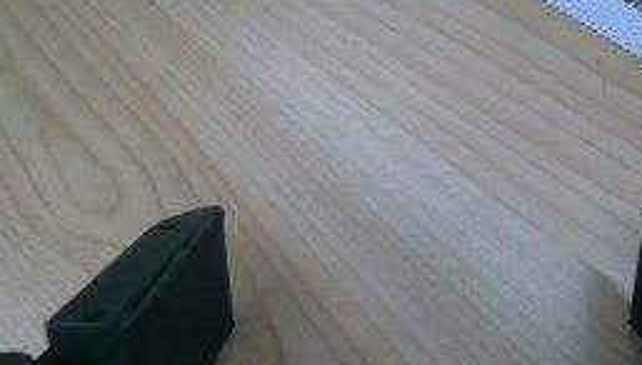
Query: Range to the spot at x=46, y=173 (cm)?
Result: About 12.6 centimetres from the camera.
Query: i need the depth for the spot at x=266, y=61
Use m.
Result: It's 0.137 metres away.
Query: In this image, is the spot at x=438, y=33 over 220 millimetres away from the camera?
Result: No
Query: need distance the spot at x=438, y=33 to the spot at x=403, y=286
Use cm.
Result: Estimated: 6.8 centimetres.
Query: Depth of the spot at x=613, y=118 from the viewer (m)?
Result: That's 0.118 metres.
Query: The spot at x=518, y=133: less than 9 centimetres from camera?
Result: No
